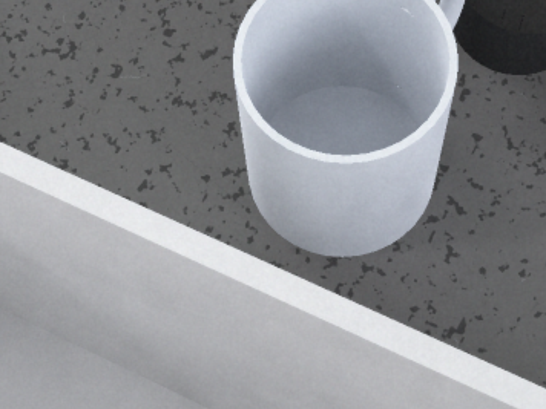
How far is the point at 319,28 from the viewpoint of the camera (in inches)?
21.31

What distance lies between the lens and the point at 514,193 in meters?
0.579

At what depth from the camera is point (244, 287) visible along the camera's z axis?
1.122 ft

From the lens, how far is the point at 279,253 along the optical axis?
57.3 cm

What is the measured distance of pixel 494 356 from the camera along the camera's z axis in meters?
0.554

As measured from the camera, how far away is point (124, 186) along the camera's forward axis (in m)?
0.586

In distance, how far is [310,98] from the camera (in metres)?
0.593

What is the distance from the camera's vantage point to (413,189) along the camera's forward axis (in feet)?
1.719

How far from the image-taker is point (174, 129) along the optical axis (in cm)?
59.5
